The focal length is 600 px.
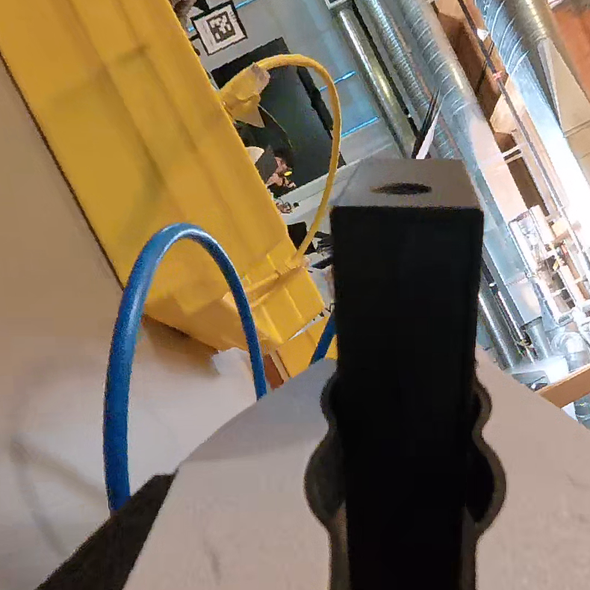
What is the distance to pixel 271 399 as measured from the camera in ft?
0.370

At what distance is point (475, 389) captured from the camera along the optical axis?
0.112 m

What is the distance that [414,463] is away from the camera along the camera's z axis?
10.9 centimetres

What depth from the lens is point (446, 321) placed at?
0.332 feet

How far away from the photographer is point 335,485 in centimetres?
10.3

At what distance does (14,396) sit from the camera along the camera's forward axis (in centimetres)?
20.7

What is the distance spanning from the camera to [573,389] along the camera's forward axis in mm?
3977
